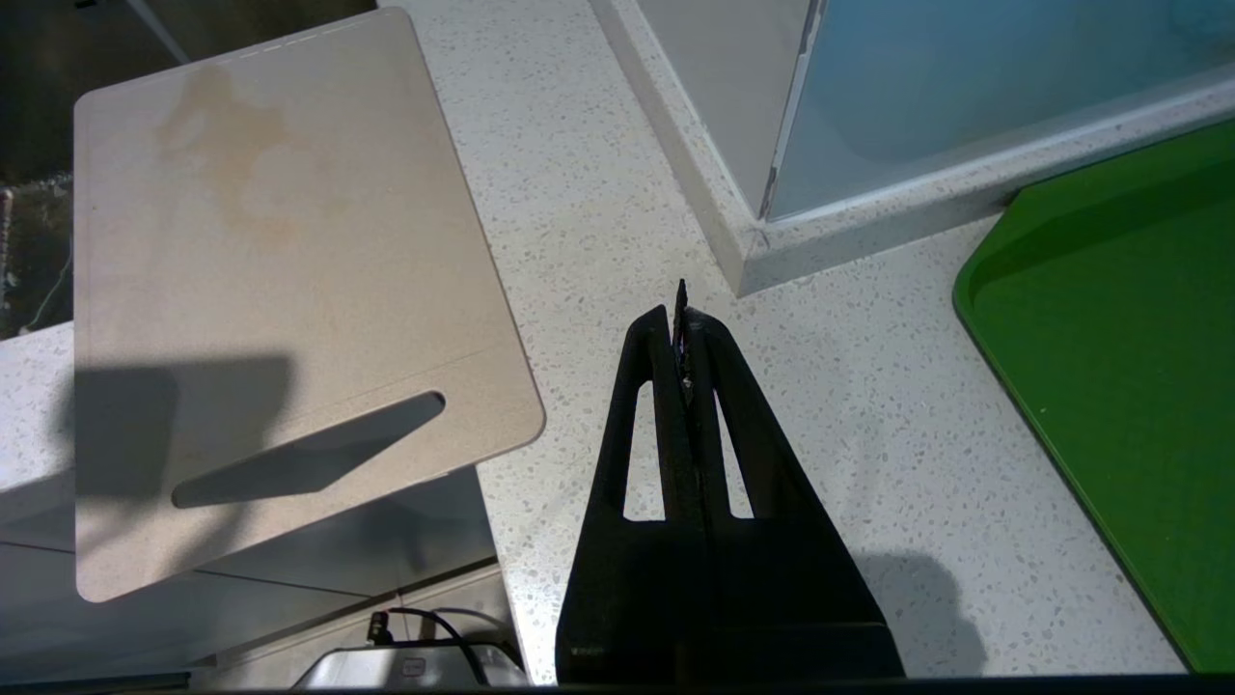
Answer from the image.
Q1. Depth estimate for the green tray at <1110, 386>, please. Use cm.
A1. Roughly 33.6 centimeters.

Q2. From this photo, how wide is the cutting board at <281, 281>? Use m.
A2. Roughly 0.247 meters.

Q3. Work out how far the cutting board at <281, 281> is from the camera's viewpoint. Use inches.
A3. Roughly 14.8 inches.

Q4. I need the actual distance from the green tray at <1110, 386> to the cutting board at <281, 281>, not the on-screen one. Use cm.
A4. Roughly 48.2 centimeters.

